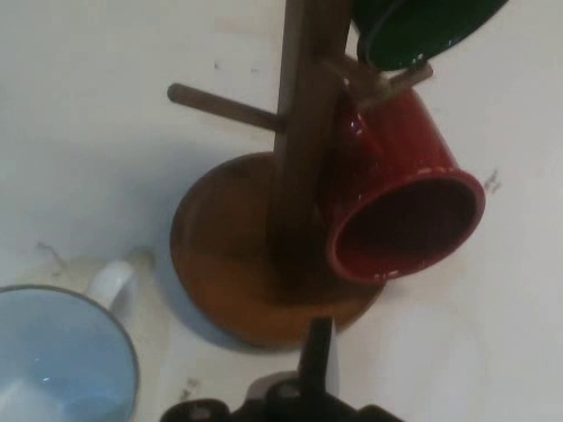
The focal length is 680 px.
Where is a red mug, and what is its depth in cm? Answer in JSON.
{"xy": [399, 205], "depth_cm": 43.4}
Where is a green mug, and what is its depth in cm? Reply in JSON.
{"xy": [430, 14], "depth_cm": 34.3}
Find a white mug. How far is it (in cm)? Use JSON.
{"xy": [67, 354], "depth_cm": 36.0}
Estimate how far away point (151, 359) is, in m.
0.411
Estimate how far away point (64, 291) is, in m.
0.324
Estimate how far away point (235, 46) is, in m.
0.567
